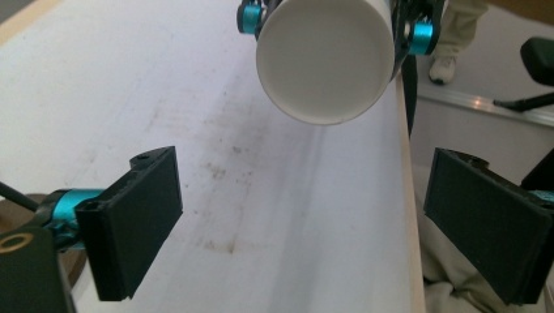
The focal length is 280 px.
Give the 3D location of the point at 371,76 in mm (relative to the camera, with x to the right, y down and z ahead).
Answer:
(37, -32, 112)

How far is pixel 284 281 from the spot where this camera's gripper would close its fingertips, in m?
0.13

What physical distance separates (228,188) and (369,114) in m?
0.18

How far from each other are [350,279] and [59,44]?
0.45 meters

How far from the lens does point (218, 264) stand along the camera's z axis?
0.22 meters

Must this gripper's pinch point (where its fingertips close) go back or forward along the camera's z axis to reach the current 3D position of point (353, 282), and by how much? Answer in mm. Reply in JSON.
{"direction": "forward", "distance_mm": 101}

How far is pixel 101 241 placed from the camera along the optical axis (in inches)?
2.52

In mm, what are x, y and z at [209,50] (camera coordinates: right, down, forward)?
(-90, -141, 376)

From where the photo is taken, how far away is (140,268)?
0.07 metres

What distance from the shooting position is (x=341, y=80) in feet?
0.37

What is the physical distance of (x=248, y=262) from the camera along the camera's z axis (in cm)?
22.0

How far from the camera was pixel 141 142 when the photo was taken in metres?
0.28

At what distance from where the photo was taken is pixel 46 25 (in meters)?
0.39

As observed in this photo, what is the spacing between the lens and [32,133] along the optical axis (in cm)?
28.4

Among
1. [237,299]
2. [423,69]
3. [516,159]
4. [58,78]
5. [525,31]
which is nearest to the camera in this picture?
[237,299]

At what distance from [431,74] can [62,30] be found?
1.49m

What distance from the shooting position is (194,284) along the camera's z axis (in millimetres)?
209

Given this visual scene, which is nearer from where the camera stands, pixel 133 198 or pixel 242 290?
pixel 133 198

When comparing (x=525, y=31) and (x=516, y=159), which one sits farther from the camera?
(x=525, y=31)

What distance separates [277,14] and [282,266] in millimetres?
179

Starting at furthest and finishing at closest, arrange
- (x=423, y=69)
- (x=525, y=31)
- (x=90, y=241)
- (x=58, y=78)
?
(x=525, y=31) > (x=423, y=69) > (x=58, y=78) > (x=90, y=241)

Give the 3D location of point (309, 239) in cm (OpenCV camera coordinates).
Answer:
(2.6, 6.8, 23.3)

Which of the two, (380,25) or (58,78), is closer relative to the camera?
(380,25)

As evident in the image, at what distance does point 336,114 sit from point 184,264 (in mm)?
169

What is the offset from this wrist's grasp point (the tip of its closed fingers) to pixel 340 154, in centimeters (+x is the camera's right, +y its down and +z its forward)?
(5.4, -0.9, 17.1)

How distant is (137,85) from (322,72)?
11.29 inches

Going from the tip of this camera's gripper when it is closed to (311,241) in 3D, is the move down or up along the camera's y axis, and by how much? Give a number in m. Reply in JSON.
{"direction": "down", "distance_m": 0.063}
